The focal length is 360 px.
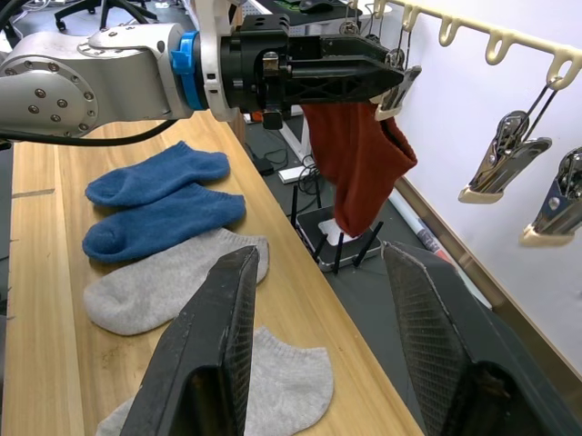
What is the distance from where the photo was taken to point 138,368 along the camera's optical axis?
31.0 centimetres

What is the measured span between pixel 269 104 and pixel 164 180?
0.842 feet

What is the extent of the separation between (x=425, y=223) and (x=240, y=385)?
1315 millimetres

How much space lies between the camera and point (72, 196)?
45.3cm

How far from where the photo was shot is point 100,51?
223mm

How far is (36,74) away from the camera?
21.3cm

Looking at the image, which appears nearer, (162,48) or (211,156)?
(162,48)

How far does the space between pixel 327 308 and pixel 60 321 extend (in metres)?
0.261

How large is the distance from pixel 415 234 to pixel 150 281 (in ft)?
3.616

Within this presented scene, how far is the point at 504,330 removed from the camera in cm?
6.3

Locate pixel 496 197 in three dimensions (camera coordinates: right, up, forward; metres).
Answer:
(0.144, 0.013, 0.247)

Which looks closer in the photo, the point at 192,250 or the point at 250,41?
the point at 250,41

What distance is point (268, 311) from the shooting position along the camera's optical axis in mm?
359

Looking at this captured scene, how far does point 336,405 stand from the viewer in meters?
0.303

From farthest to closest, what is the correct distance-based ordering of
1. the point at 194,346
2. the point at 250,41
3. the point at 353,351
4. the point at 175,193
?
the point at 175,193, the point at 353,351, the point at 250,41, the point at 194,346

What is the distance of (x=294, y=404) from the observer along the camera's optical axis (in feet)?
0.975

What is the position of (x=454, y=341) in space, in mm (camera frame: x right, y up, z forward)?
(28, -22, 61)
